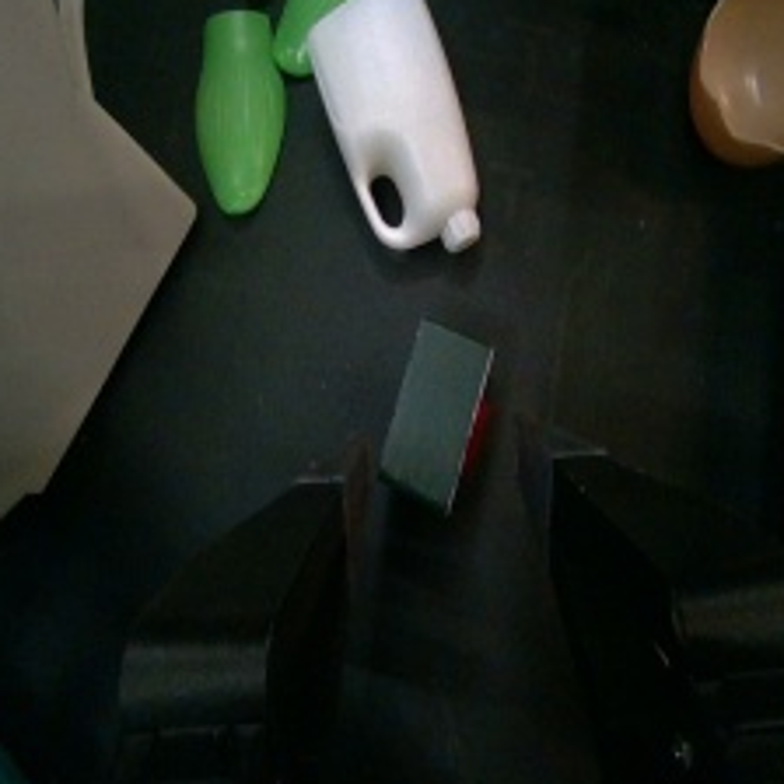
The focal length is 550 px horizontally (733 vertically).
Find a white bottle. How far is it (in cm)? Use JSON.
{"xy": [379, 61], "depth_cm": 18.6}
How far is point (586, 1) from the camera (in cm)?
20.5
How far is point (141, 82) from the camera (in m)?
0.215
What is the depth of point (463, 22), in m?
0.208
